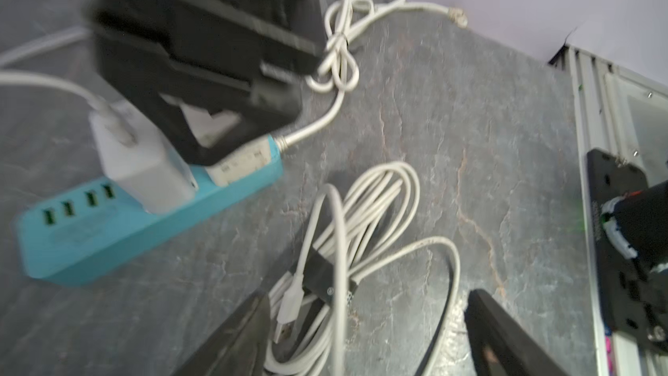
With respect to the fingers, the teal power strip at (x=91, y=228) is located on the left.
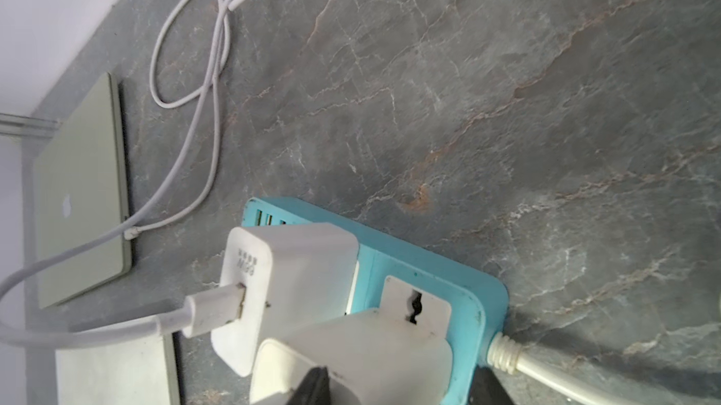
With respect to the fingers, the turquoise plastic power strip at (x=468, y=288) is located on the right.
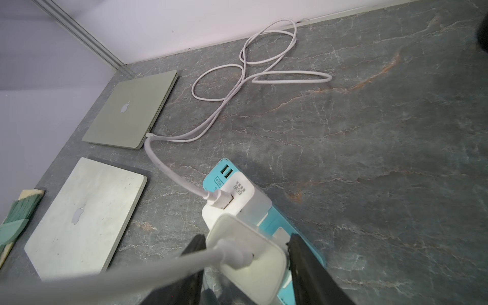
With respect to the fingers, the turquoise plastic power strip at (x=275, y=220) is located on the right.
